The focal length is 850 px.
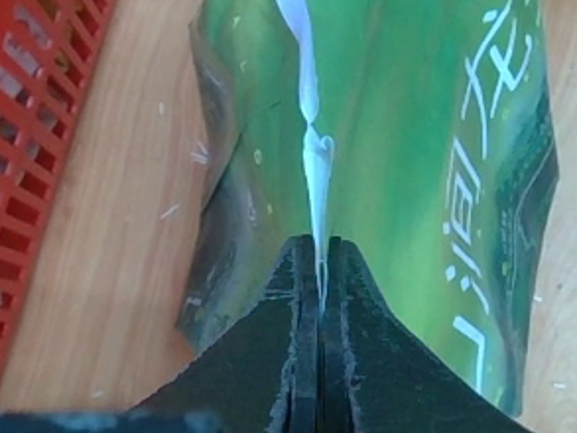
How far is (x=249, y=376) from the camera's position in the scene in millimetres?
88

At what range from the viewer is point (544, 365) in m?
0.402

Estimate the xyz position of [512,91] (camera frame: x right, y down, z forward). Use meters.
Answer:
(0.068, -0.038, 0.254)

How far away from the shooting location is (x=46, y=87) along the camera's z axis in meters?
0.424

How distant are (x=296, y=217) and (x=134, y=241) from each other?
0.998 ft

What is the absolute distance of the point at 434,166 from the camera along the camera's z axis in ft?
0.680

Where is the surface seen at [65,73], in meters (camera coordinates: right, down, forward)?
(-0.115, -0.075, 0.445)

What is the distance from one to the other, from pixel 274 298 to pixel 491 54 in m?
0.146

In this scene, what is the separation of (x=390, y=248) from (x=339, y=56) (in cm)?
5.0

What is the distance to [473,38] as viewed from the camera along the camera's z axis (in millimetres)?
223

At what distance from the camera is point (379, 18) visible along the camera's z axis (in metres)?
0.176

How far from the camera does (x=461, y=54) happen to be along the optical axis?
218mm

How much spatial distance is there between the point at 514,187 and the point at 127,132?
0.257 m

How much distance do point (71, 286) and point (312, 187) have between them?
1.065ft

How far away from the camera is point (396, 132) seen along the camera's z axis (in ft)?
0.623

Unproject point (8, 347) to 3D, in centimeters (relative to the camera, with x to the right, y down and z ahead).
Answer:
(-14.1, 6.5, 44.2)

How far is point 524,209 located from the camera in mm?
281
